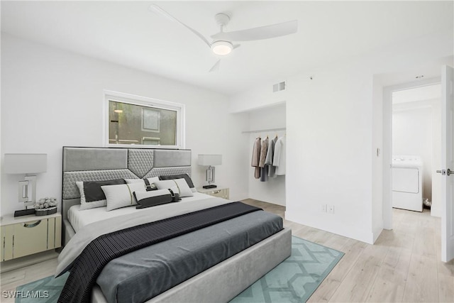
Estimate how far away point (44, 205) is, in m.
2.38
